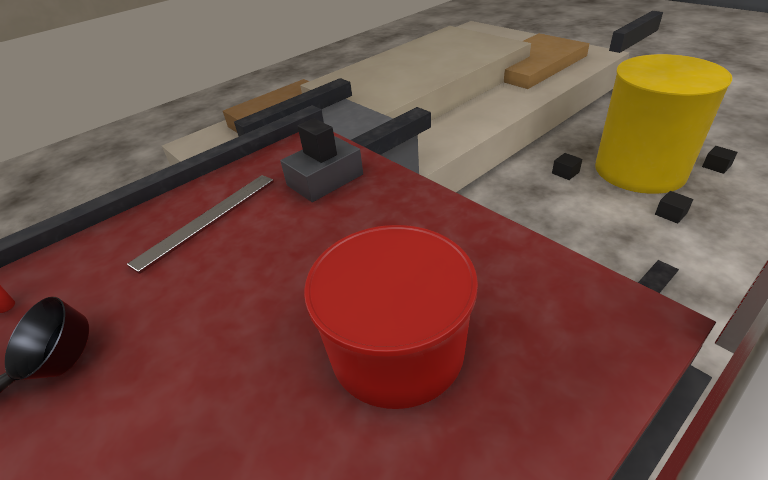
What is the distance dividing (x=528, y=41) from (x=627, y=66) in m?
1.064

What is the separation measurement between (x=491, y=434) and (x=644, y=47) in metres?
3.982

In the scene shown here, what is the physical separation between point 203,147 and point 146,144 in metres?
0.835

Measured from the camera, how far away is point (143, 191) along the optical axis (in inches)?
35.84

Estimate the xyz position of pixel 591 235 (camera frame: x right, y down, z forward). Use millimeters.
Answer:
(902, -20, 1987)

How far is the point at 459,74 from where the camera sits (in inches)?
97.72

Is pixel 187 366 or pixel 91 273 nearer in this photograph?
pixel 187 366

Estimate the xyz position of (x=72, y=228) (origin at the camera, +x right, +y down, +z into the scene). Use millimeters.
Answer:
(-580, -21, 852)

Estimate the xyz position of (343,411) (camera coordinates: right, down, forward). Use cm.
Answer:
(-4.8, 20.4, 54.3)

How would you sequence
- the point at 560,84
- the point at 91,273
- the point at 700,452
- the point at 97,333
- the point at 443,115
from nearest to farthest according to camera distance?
1. the point at 700,452
2. the point at 97,333
3. the point at 91,273
4. the point at 443,115
5. the point at 560,84

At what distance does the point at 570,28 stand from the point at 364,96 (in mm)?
2656

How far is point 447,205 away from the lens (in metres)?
0.831

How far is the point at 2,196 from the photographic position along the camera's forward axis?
2644 mm

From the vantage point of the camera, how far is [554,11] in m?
4.434

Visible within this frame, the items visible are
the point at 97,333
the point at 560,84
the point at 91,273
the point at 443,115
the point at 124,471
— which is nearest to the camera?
the point at 124,471

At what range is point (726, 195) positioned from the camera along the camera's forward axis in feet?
6.946

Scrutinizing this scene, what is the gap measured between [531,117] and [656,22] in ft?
2.198

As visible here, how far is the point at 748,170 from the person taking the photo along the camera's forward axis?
224.8 cm

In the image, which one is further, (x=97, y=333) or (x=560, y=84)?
(x=560, y=84)

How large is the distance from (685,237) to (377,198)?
167.0 cm

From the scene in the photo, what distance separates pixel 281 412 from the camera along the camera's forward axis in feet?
1.800

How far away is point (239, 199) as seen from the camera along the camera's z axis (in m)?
0.886
